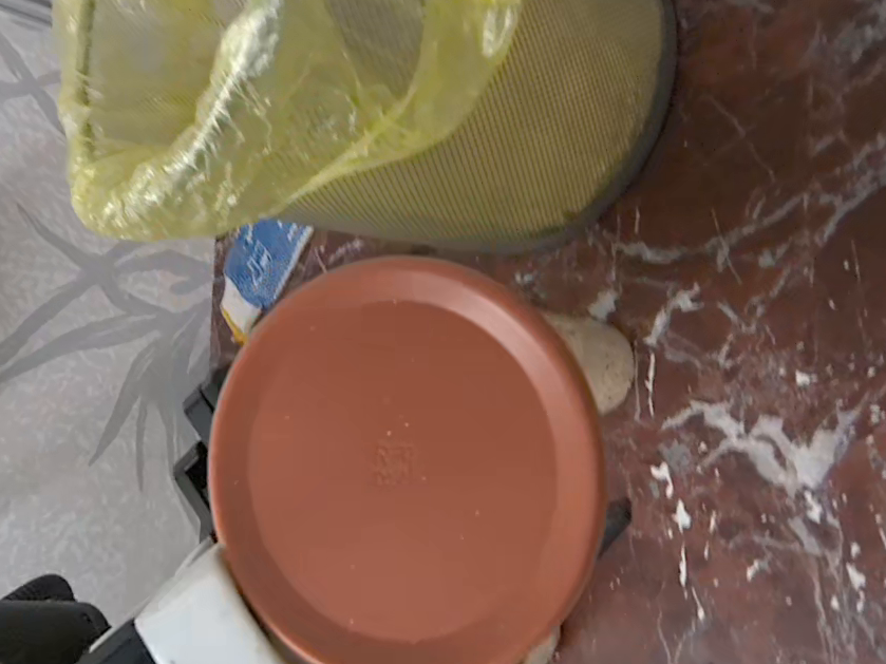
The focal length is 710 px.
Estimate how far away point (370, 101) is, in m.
0.305
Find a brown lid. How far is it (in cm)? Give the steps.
Pixel: (407, 428)
Opposite edges: (210, 491), (601, 463)
Span in the image = √((601 - 210)² + (491 - 463)²) = 392 px
Physical span ≈ 7.8 cm
Distance = focal length · physical span / span in the image = 710 · 7.8 / 392 = 14.1 cm
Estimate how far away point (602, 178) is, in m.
0.428
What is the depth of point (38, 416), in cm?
84.1
